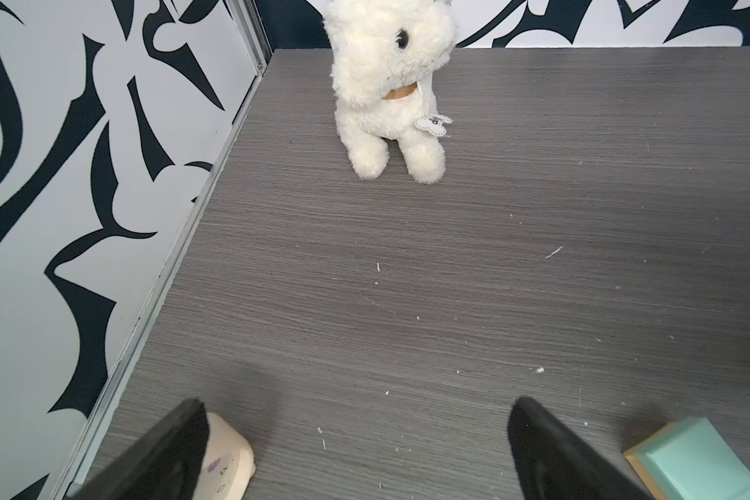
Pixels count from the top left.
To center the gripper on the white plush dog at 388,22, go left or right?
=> right
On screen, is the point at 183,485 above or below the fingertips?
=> below
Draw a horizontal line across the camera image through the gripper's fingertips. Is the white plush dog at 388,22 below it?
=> no
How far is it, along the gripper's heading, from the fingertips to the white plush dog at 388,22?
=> 23.2 centimetres
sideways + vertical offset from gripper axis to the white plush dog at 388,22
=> right 2.9 centimetres / up 11.7 centimetres
